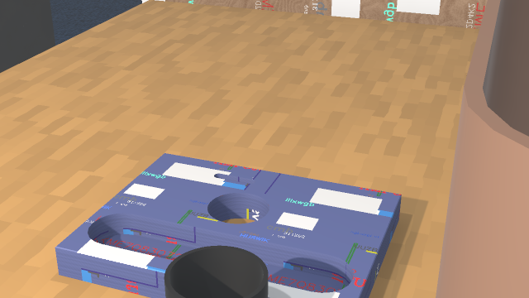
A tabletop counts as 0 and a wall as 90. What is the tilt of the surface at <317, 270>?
89 degrees.
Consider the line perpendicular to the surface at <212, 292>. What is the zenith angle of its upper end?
86 degrees.
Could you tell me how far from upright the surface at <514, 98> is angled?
0 degrees.
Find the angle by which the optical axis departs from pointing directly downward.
65 degrees.
